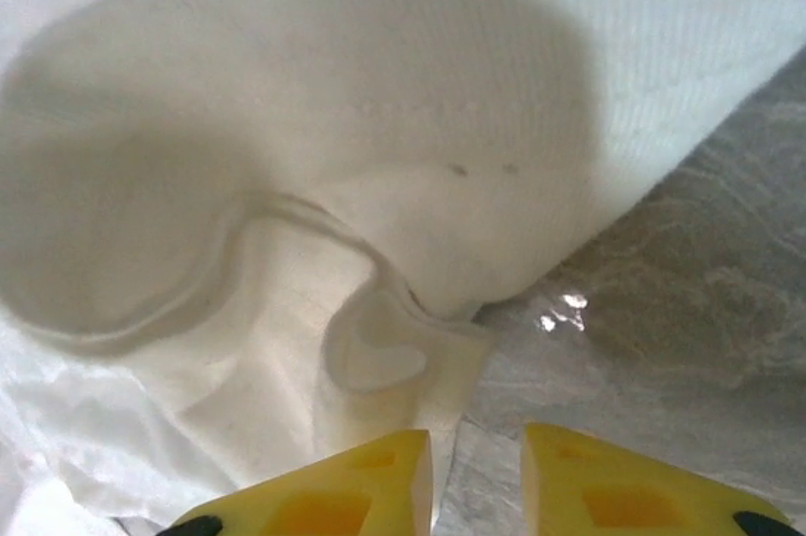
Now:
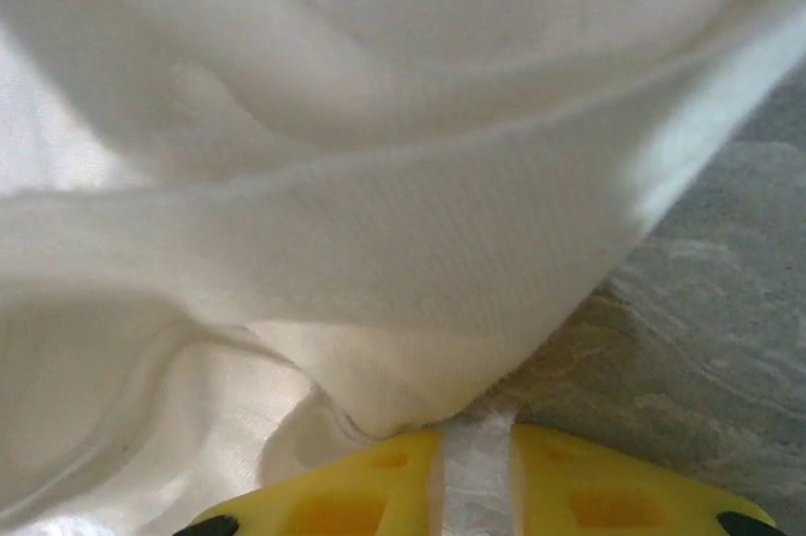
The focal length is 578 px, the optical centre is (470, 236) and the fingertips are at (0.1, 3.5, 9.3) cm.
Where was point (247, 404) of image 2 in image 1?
[301, 289]
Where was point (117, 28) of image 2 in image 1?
out of view
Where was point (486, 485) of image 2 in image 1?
[532, 376]
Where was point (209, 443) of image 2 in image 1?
[256, 331]
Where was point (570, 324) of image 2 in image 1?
[653, 197]
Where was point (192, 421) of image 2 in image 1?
[250, 300]
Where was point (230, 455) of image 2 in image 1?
[275, 344]
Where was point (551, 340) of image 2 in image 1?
[628, 217]
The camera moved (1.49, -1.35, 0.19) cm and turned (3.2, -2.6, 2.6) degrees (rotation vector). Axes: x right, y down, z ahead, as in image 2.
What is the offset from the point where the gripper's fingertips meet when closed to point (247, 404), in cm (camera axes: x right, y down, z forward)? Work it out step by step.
Match in image 1: (301, 289)
Lens distortion: small
Corrected for the turn = (301, 289) rotated by (-3.2, 2.6, -2.6) degrees = (331, 328)
Shift in x = 331 − 247 = 84 px
Pixels from centre = 331 − 470 = -139 px
Depth = (focal length × move right − pixels from centre × move ahead) ÷ shift = (578 × 1.49 − (-139) × 0.19) ÷ 84 = (861.22 − (-26.41)) ÷ 84 = 887.63 ÷ 84 = 10.6 cm
Right of the camera = (x − centre x) × depth ÷ focal length = (247 − 470) × 10.6 ÷ 578 = -4.1 cm
Down from the camera = (y − centre y) × depth ÷ focal length = (404 − 236) × 10.6 ÷ 578 = 3.1 cm
From the fingertips = (right, down, depth) − fingertips = (-4.1, 3.1, 10.6) − (0.1, 3.5, 9.3) = (-4.2, -0.4, 1.3) cm
Would the fingertips close on that exact spot? maybe
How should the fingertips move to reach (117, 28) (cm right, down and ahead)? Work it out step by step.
Match in image 1: out of view, so can't triangulate
Depth by eye ≈ 7.7 cm
Right of the camera = (x − centre x) × depth ÷ focal length = (117 − 470) × 7.7 ÷ 578 = -4.7 cm
Down from the camera = (y − centre y) × depth ÷ focal length = (28 − 236) × 7.7 ÷ 578 = -2.8 cm
From the fingertips = (right, down, depth) − fingertips = (-4.7, -2.8, 7.7) − (0.1, 3.5, 9.3) = (-4.8, -6.3, -1.6) cm
Would the fingertips close on that exact spot? no
